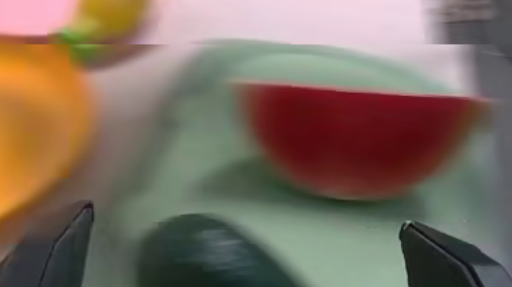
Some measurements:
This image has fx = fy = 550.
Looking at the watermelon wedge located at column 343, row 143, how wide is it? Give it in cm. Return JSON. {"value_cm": 6.1}
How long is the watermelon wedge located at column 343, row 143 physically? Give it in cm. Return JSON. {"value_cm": 11.0}
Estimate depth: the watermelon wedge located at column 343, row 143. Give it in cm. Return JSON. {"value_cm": 29.1}
